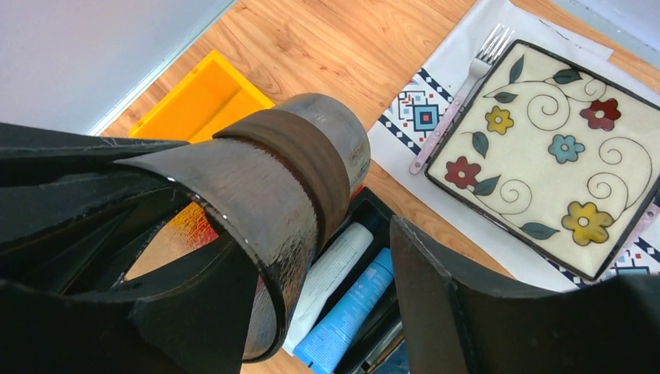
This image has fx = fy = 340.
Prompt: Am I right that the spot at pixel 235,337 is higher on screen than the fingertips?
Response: No.

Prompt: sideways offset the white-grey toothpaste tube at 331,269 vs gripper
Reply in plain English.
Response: The lateral offset of the white-grey toothpaste tube at 331,269 from the gripper fingertips is 10 millimetres to the right.

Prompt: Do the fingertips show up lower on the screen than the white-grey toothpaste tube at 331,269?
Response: No.

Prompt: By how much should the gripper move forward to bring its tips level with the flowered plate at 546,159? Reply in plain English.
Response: The fingertips would draw even with the flowered plate after a forward move of 188 millimetres.

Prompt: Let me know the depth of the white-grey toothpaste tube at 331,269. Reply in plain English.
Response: The picture puts the white-grey toothpaste tube at 331,269 at a depth of 359 millimetres.

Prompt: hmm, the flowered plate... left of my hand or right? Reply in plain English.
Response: Measured against the claw, the flowered plate lies right.

